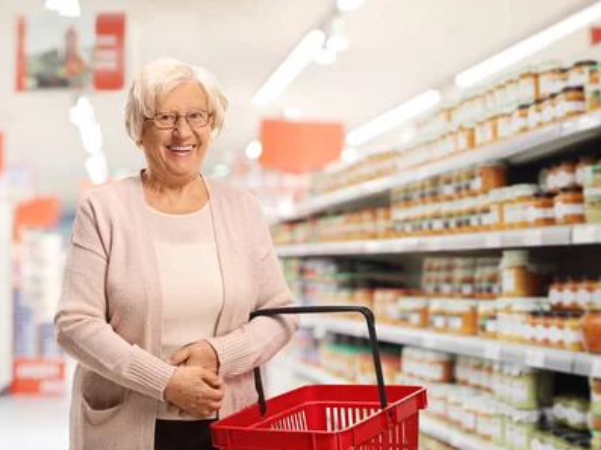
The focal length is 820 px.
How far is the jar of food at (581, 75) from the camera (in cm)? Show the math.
Endpoints: (568, 70), (596, 70)
Real size ~ 10.0 cm
Size in pixels = 596 - 568 = 28 px
Distance = focal length * real size / size in pixels = 820 * 10.0 / 28 = 292.9 cm
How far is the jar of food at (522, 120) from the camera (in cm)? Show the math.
Endpoints: (521, 105), (521, 132)
Real size ~ 10.7 cm
Size in pixels = 132 - 105 = 27 px
Distance = focal length * real size / size in pixels = 820 * 10.7 / 27 = 325.0 cm
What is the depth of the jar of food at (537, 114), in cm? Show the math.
Endpoints: (536, 100), (535, 128)
Real size ~ 10.5 cm
Size in pixels = sqrt((536 - 535)**2 + (128 - 100)**2) = 28 px
Distance = focal length * real size / size in pixels = 820 * 10.5 / 28 = 307.5 cm
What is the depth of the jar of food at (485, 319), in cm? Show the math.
Endpoints: (487, 299), (487, 337)
Real size ~ 16.1 cm
Size in pixels = 337 - 299 = 38 px
Distance = focal length * real size / size in pixels = 820 * 16.1 / 38 = 347.4 cm
